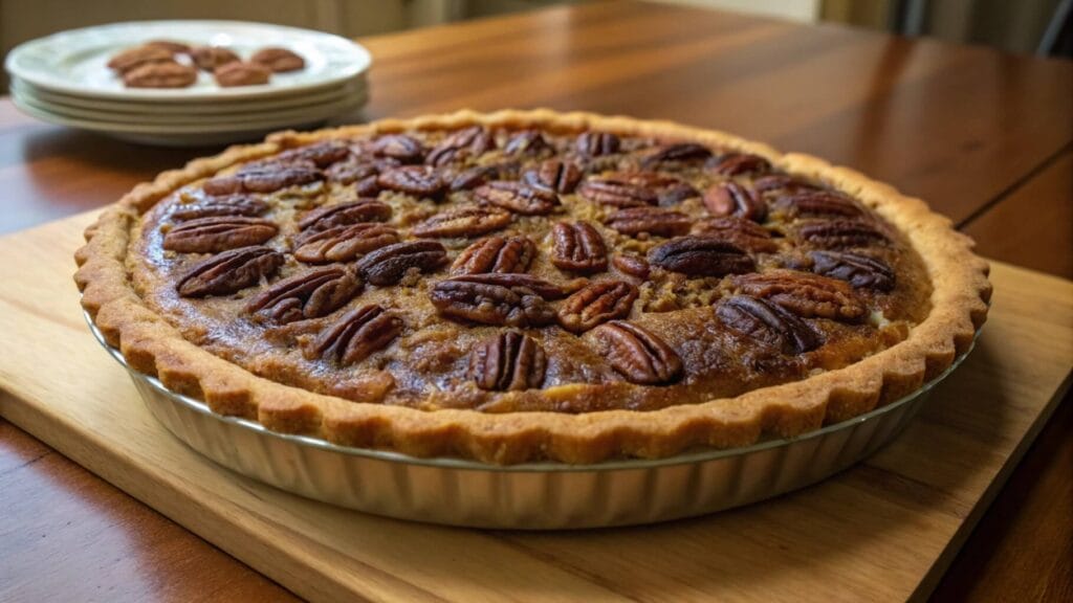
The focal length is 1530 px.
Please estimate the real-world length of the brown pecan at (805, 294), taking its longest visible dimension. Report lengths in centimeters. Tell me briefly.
4.0 cm.
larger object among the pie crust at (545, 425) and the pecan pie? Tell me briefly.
The pecan pie, I'd say.
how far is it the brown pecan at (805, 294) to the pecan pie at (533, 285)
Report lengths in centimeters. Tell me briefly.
Around 7.9 cm, point to point.
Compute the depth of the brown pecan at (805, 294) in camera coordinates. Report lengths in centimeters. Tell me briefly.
Its depth is about 44.4 cm.
